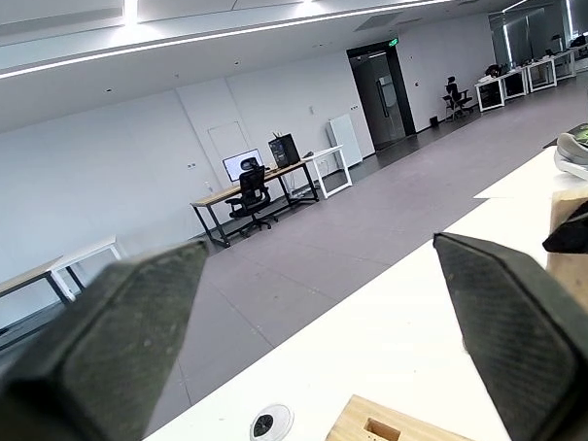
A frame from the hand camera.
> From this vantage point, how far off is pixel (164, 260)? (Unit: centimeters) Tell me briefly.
The distance from the camera to pixel (164, 260) is 7.0 centimeters.
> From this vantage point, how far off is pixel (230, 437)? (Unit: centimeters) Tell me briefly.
The distance from the camera to pixel (230, 437) is 31.7 centimeters.
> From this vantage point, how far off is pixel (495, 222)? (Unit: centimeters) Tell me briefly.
The distance from the camera to pixel (495, 222) is 54.8 centimeters.
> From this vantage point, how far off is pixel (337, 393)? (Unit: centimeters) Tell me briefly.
The distance from the camera to pixel (337, 393) is 32.3 centimeters.
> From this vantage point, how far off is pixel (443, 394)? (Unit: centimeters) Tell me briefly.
The distance from the camera to pixel (443, 394) is 27.5 centimeters.
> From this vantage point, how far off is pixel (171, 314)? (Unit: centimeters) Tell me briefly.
The distance from the camera to pixel (171, 314) is 7.0 centimeters.
